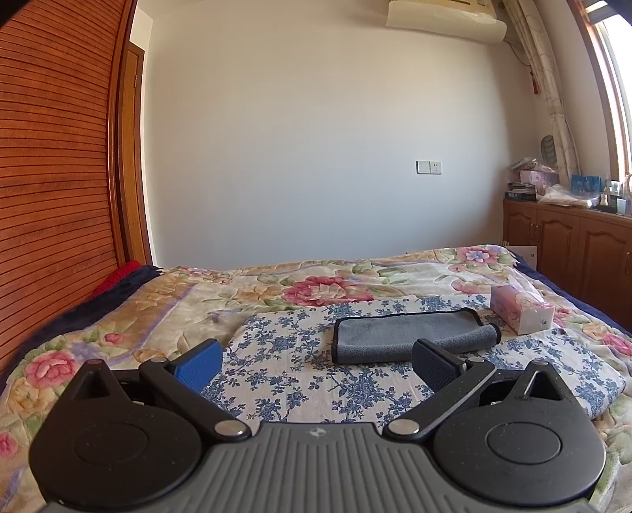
Input: Give a pixel on the blue-flowered cloth, and its distance along the optical axis in millimeters.
Output: (284, 375), 432 millimetres
Input: What's the camera-distance offset of the bed located at (119, 312) beyond pixel (313, 406), in millimeters? A rough figure will do. Digits only.
Output: 277
Input: How far from pixel (82, 205) is the grey towel located at (407, 330), in millimeters? A rough figure will do. Digits only.
Output: 947
Input: i need the depth for pixel (483, 136)
Answer in millimeters. A rough figure will do. Digits only.
Output: 1617
